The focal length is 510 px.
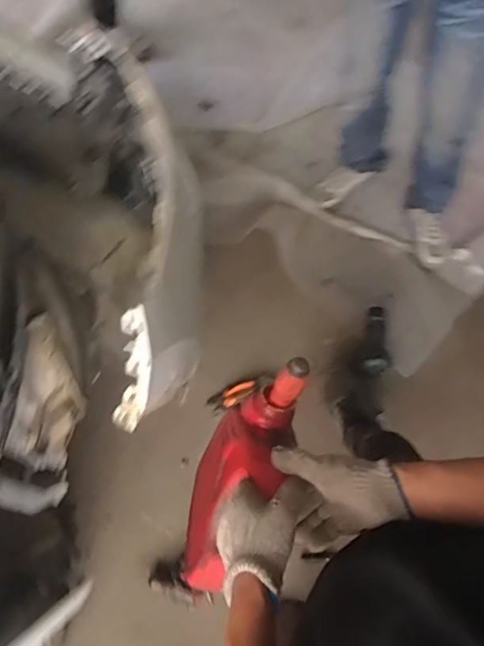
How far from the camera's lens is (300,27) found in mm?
2154

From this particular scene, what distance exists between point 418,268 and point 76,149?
3.410ft

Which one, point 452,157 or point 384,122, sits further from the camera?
point 384,122

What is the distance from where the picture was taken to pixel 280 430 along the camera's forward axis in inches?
24.92

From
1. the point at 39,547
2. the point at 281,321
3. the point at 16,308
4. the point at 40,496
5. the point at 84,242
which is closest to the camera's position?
the point at 16,308

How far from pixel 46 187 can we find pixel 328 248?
84.0 cm

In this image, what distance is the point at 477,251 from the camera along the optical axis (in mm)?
1819

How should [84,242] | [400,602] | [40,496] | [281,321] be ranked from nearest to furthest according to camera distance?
1. [400,602]
2. [40,496]
3. [84,242]
4. [281,321]

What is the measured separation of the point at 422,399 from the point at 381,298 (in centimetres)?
32.5

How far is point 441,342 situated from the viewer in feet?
5.03

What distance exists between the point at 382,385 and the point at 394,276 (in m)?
0.35

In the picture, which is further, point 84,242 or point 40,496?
point 84,242

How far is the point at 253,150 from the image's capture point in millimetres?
1767

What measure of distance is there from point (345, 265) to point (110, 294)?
719 mm

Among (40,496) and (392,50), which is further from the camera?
(392,50)

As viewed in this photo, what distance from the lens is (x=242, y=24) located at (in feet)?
6.77

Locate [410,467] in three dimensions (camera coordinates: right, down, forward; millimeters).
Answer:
(167, 145, 505)

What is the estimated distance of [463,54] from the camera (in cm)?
113.9

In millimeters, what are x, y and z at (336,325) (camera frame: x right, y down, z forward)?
(285, 10, 1549)

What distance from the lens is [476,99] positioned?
1.28m

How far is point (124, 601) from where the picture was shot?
4.021 ft

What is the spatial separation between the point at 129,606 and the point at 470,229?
1.59 m

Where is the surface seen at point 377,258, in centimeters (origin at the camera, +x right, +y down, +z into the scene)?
(41.7, -19.6, 159.8)
